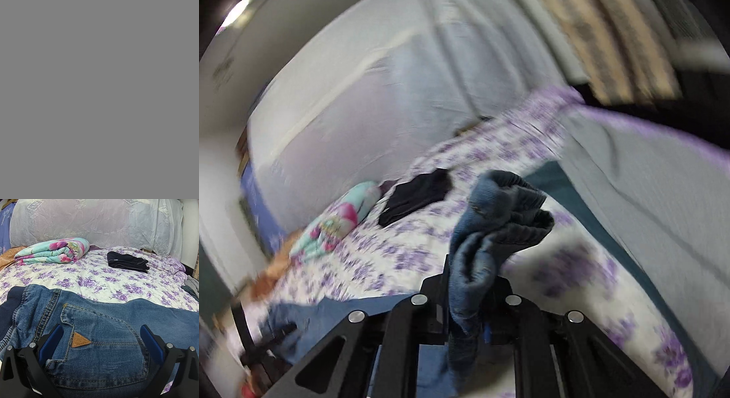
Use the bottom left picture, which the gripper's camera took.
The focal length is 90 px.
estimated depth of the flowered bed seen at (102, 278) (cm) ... 32.0
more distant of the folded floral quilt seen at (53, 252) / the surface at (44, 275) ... folded floral quilt seen at (53, 252)
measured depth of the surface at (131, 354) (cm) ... 9.4
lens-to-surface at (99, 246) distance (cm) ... 75.4
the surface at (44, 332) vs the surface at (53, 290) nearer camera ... surface at (44, 332)
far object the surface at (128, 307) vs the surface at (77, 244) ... surface at (77, 244)
